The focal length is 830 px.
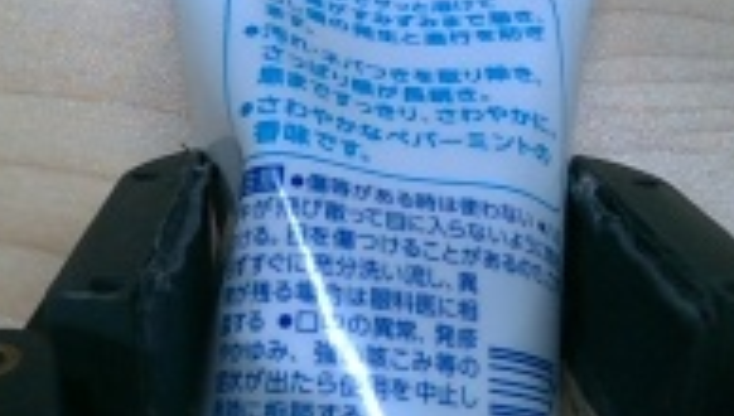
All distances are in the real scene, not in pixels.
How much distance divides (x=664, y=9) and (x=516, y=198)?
5.6 cm

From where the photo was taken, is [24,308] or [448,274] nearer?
[448,274]

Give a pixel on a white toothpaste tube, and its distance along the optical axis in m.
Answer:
(380, 81), 0.084 m

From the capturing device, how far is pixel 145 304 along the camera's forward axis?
6.8cm

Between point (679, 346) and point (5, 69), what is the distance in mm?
94

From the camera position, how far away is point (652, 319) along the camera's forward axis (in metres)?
0.07

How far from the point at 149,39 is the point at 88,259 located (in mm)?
52

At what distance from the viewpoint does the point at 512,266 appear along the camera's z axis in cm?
7.9

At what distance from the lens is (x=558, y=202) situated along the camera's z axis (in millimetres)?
86

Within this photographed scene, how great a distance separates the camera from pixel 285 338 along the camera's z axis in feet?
0.24

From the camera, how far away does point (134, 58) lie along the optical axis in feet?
0.38

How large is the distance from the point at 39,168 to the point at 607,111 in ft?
0.26

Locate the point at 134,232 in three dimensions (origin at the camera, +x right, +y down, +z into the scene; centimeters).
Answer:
(-2.2, 0.2, 7.6)

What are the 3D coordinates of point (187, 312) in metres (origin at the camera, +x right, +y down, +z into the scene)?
(-0.017, 0.010, 0.077)

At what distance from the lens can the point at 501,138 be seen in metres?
0.08

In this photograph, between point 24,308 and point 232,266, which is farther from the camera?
point 24,308

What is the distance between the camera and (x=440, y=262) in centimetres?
7.7
